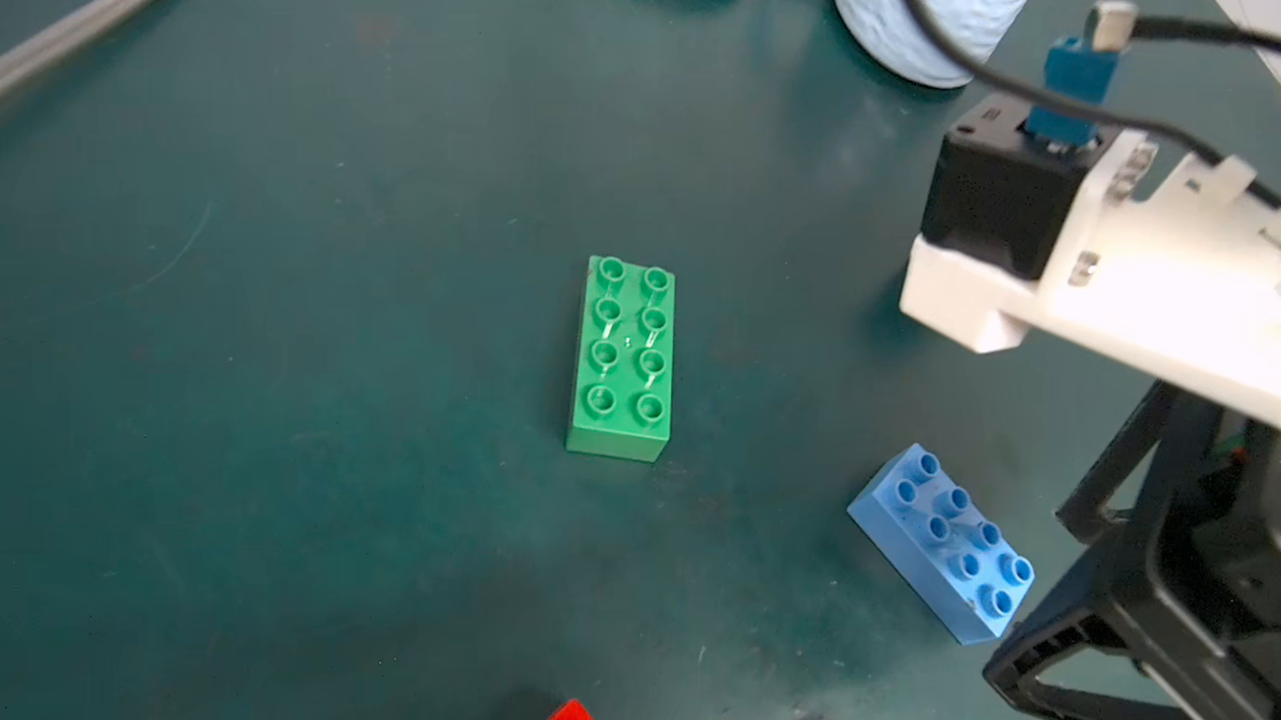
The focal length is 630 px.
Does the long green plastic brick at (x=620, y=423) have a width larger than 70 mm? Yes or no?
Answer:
No
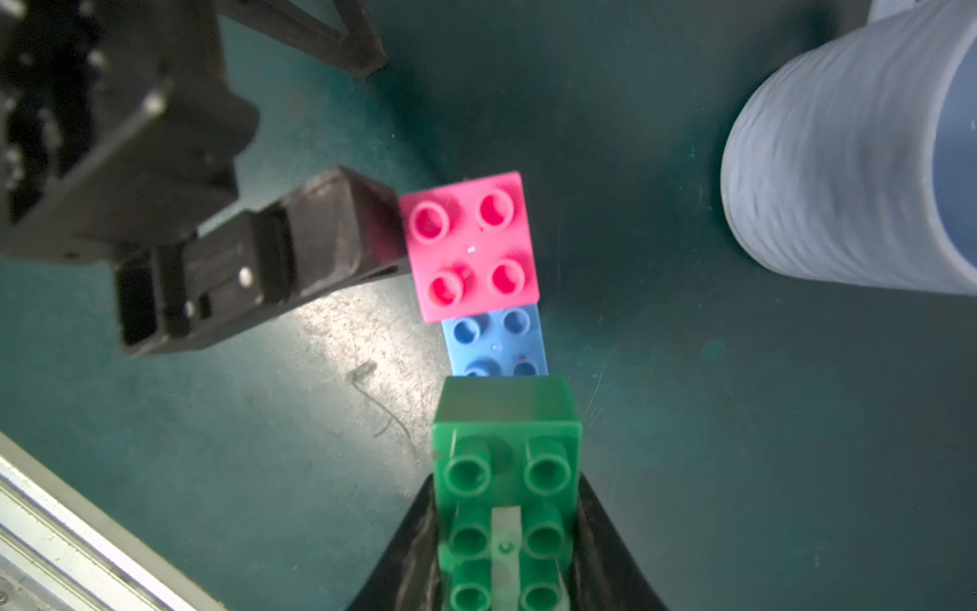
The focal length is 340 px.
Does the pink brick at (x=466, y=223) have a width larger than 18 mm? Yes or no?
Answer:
Yes
